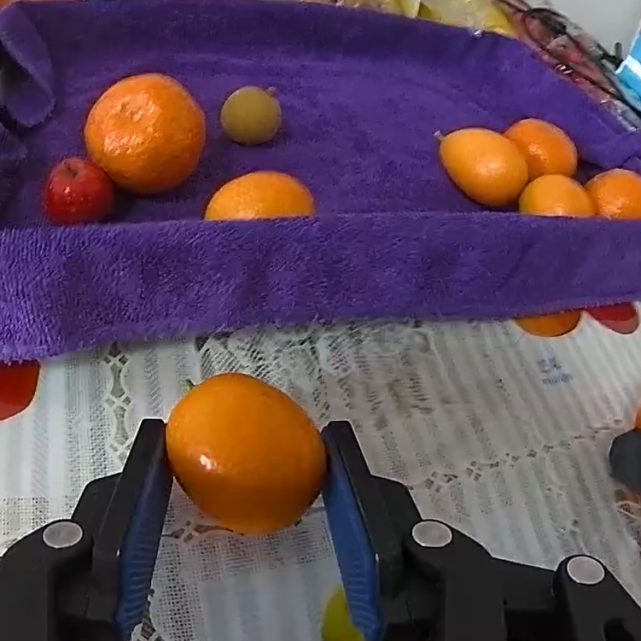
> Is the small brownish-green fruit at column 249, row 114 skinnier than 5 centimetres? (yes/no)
yes
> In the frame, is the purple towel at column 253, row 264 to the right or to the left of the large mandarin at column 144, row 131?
right
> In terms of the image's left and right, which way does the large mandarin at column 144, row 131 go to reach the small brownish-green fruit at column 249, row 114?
right
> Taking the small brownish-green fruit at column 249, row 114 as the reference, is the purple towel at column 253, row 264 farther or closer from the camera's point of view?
closer
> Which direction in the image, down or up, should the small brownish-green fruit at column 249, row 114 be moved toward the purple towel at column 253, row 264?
down
